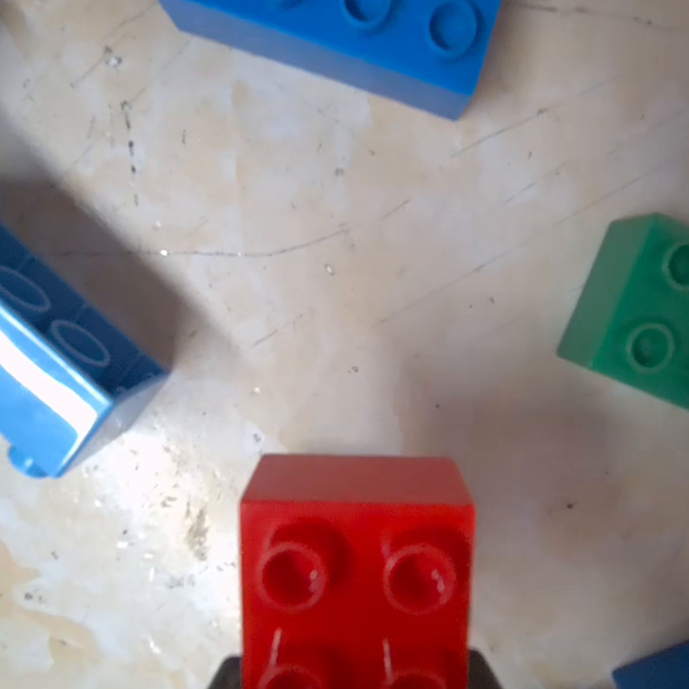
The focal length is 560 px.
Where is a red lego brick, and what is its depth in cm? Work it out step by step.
Pixel: (354, 527)
Edge pixels: (243, 671), (466, 671)
Size in the image = 466 - 243 = 223 px
True size ≈ 3.1 cm
Depth = focal length · true size / size in the image = 560 · 3.1 / 223 = 7.8 cm
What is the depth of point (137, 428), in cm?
13.7
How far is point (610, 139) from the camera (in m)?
0.13
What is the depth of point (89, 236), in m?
0.13
